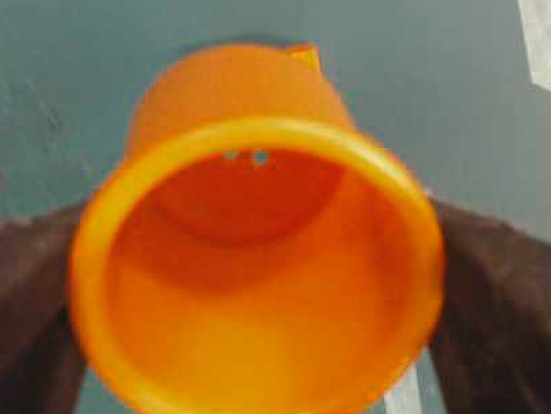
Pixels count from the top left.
is the camera less than 9 centimeters away from the point at (463, 87)
Answer:
no
Can you tell me which is farther away, the point at (486, 390) or the point at (521, 109)?
Answer:
The point at (521, 109) is the more distant one.
How far does the point at (509, 361) sit from the point at (67, 82)?
Answer:
That's roughly 11.6 centimeters.
How far does the point at (421, 124) lie from the point of view of this shot?
Answer:
I'd say 19.4 centimeters.
depth of the point at (67, 82)
Answer:
The camera is 18.5 centimeters from the point at (67, 82).
What's the distance from my viewpoint to the point at (509, 361)?
Answer:
Estimated at 10.9 centimeters.
How far is the point at (547, 98) from the point at (521, 109)?
Answer:
0.6 centimeters
